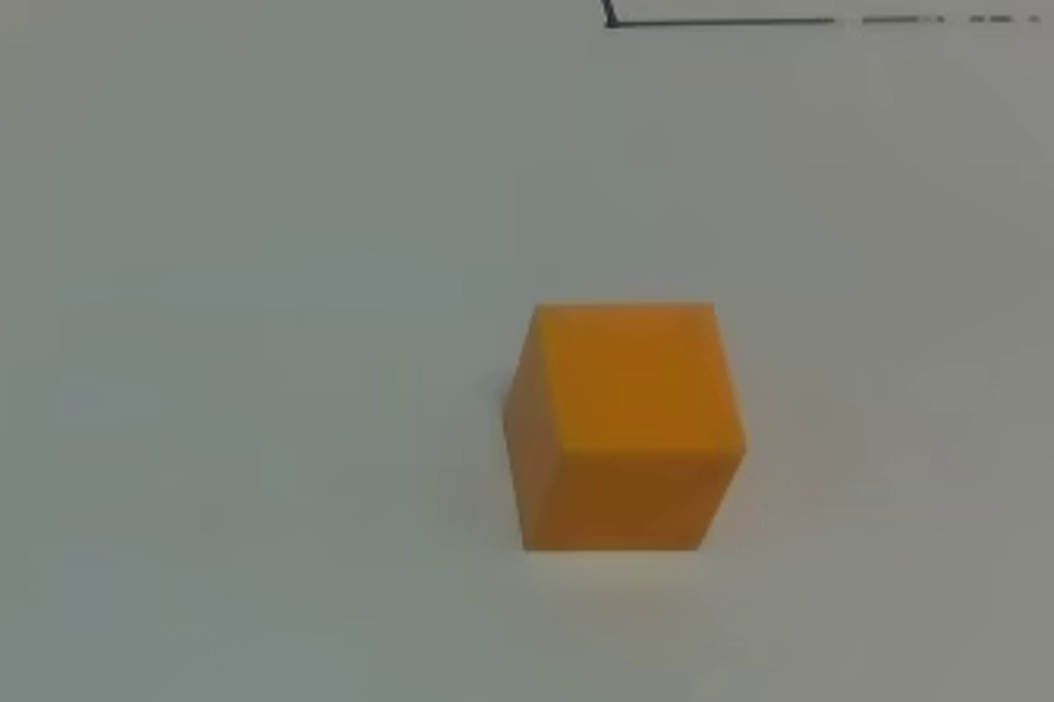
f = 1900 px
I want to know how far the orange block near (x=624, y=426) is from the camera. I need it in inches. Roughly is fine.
Roughly 15 inches from the viewpoint.
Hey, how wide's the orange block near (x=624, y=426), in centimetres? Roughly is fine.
Around 5 centimetres, I'd say.
